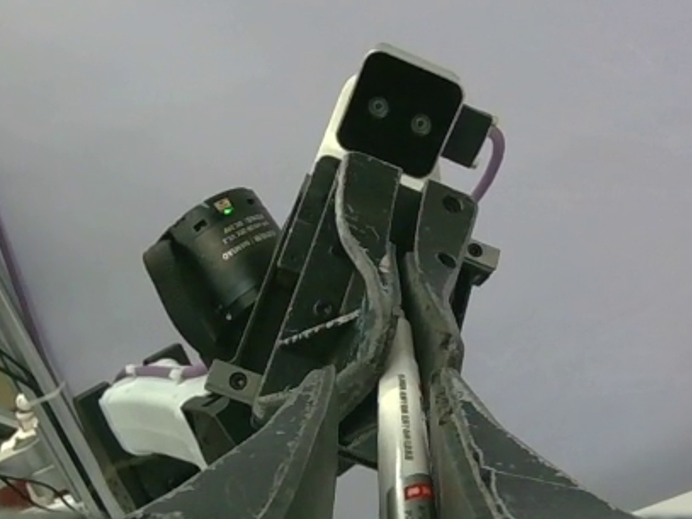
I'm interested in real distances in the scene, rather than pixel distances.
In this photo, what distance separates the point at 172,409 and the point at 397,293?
0.304 m

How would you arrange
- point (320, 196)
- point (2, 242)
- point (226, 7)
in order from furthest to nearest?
point (2, 242)
point (226, 7)
point (320, 196)

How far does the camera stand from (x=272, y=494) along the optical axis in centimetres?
8.3

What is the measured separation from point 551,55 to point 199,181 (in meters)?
0.367

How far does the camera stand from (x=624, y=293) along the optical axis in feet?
2.538

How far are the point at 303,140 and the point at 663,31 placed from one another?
369 millimetres

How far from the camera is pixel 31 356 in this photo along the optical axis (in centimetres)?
75.8

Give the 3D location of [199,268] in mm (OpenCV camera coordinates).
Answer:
(-64, 4, 332)

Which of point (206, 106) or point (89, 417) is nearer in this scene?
point (89, 417)

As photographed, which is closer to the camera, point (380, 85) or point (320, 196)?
point (320, 196)

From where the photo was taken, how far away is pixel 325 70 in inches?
28.34

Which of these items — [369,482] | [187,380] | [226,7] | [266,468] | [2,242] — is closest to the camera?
[266,468]

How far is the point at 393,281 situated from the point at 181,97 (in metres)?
0.581

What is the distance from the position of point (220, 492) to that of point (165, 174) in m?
0.687

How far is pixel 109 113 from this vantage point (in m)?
0.729

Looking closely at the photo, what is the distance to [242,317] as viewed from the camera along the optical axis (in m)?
0.324

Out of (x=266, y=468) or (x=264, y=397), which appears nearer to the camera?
(x=266, y=468)

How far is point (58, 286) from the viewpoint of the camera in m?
0.768

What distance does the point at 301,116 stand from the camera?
0.730 metres

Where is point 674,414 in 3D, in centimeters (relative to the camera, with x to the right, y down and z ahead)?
(37.4, 17.6, 80.5)

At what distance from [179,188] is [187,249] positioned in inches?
16.80

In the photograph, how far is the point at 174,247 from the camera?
1.110 ft

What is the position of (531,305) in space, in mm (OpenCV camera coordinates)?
(199, 49, 775)
